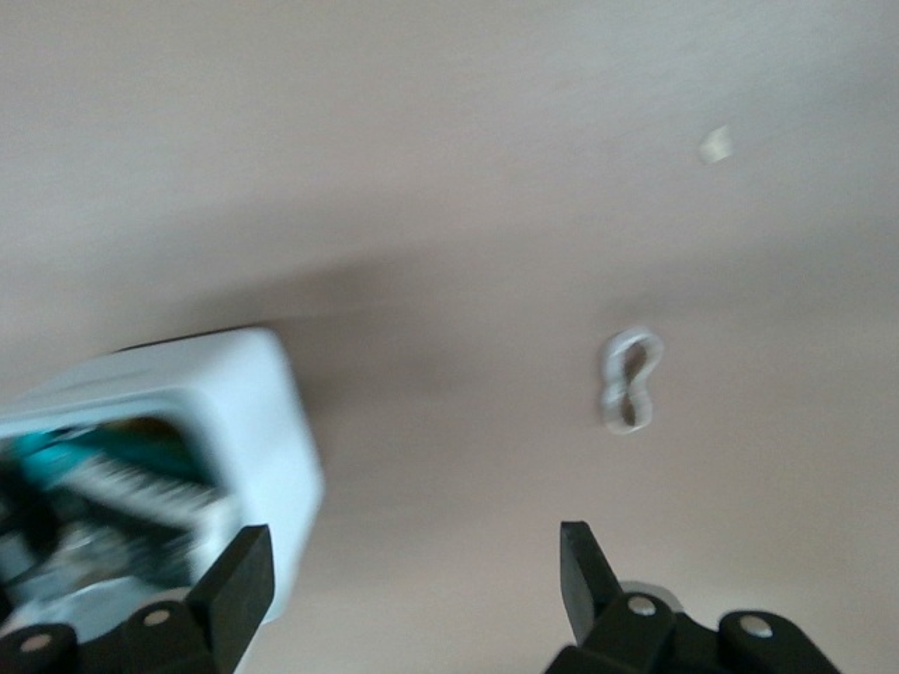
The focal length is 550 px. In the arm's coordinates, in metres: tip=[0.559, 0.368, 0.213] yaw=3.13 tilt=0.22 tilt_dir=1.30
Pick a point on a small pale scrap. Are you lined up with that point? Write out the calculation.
Small pale scrap: at (717, 148)
Going straight down, the gripper lands at: (451, 324)
Gap right in the image ≈ 0.161 m
Gap up in the image ≈ 0.112 m
Image right, in the arm's axes = (cos(yaw), sin(yaw)) = (cos(3.13), sin(3.13)) = (-1.000, 0.012)
Image up, in the arm's axes = (-sin(yaw), cos(yaw)) = (-0.012, -1.000)
Move = gap right × image right + gap up × image up = 0.161 × (-1.000, 0.012) + 0.112 × (-0.012, -1.000) = (-0.162, -0.110) m
Target = tip + move = (0.559, 0.368) + (-0.162, -0.110) = (0.397, 0.258) m
Length of the move = √((-0.162)² + (-0.110)²) = 0.196 m
Lined up (within 0.02 m)? 0.196 ≥ 0.02, so no
